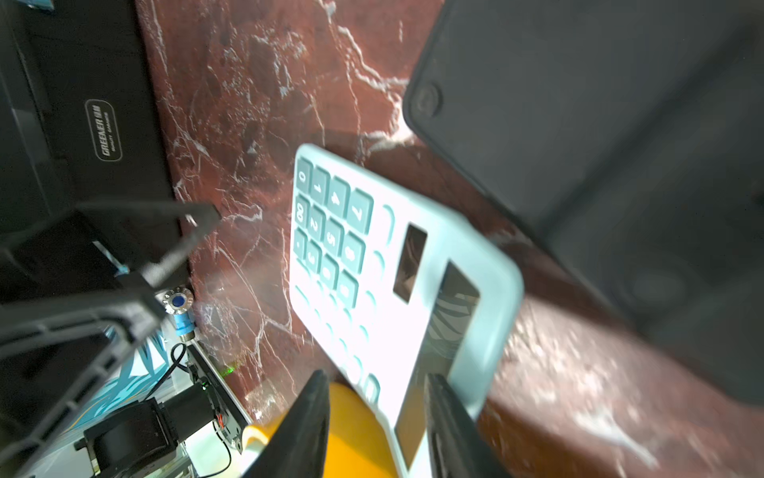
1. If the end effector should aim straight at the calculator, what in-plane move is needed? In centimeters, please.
Right: 1.3 cm, then up: 1.5 cm.
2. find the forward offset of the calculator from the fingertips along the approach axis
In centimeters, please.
About 3.2 cm.
